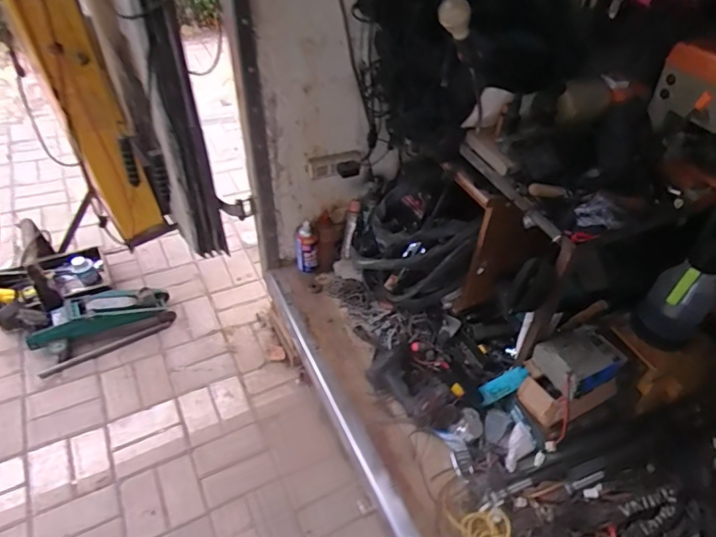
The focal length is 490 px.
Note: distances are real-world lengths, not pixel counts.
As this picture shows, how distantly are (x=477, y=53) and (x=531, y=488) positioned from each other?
3.044 feet

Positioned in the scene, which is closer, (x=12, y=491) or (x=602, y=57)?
(x=602, y=57)

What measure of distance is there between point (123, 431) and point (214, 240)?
61.7 centimetres

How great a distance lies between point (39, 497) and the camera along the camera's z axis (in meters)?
1.34

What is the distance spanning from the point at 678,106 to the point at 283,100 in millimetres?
886

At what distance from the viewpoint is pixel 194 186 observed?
1.42 metres

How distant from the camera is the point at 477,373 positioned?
4.086 feet

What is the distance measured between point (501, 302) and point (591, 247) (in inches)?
10.92

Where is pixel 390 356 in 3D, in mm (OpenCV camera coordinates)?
(89, 234, 1276)

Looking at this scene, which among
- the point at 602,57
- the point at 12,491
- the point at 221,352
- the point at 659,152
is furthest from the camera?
the point at 221,352

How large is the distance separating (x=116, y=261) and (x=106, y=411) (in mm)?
667

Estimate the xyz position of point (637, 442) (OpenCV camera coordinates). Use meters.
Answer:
(0.677, 0.423, 1.115)

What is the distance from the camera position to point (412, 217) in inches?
55.24

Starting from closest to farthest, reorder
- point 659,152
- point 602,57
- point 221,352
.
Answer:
point 659,152 → point 602,57 → point 221,352

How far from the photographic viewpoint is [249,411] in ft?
4.98

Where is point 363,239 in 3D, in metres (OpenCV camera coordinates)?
(0.021, -0.087, 1.447)

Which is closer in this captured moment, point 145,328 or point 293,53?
point 293,53

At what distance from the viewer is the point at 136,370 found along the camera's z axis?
5.358 ft

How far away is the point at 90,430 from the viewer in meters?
1.47

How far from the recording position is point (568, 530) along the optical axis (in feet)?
3.21

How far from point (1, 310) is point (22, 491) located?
58.1cm

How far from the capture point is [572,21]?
104.3 cm

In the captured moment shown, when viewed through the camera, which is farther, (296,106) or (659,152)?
(296,106)
